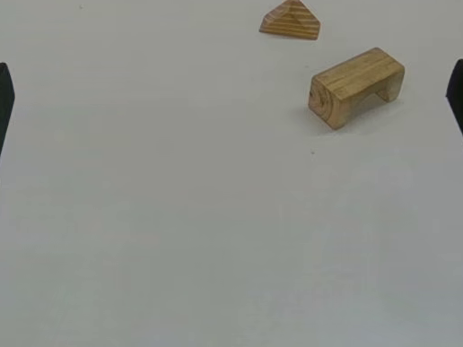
Give me a length estimate for the arched block located at x=355, y=87. [cm] Round it.
=> I'd say 7 centimetres.
Which of the arched block located at x=355, y=87 and the triangular block located at x=292, y=18 is at the greater distance from the camera?
=> The farther one is the triangular block.
How wide is the arched block located at x=355, y=87 from the gripper's point of view? [cm] Round it.
=> Something like 3 centimetres.
